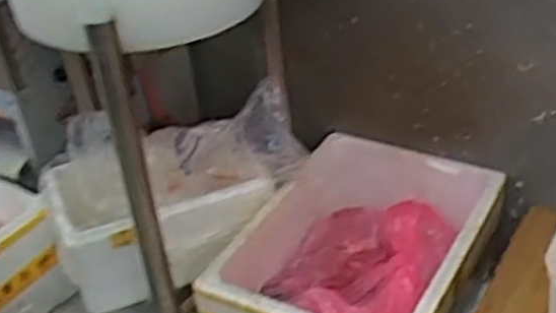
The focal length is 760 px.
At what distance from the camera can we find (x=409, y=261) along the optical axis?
5.237 ft

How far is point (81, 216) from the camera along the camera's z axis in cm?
159.5

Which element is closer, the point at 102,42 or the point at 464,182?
the point at 102,42

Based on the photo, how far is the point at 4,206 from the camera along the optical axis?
1950 mm

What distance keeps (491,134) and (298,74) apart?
1.460 feet

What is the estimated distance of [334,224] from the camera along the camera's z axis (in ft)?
5.69

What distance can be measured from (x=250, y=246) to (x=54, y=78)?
0.65 metres

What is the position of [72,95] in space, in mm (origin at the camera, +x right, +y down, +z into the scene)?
(-496, -148, 1930)

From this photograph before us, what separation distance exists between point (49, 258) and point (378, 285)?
0.76m

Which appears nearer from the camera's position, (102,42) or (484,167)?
(102,42)

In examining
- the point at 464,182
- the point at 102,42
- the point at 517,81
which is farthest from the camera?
the point at 464,182

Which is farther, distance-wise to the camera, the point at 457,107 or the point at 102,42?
the point at 457,107

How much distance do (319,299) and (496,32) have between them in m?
0.64

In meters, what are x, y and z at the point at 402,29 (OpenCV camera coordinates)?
(0.282, -0.286, 1.709)

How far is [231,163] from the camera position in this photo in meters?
1.72

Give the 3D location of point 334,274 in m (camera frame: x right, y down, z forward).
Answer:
(0.126, 0.264, 1.679)

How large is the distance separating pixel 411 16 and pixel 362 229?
487mm

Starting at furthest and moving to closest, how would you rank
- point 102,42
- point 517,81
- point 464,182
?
point 464,182 → point 517,81 → point 102,42

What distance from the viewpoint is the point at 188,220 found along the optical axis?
1646 mm

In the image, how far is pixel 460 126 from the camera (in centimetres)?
167.7

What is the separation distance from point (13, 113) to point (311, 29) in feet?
2.36

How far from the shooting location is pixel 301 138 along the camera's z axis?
1724 millimetres

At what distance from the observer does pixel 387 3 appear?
168.7cm
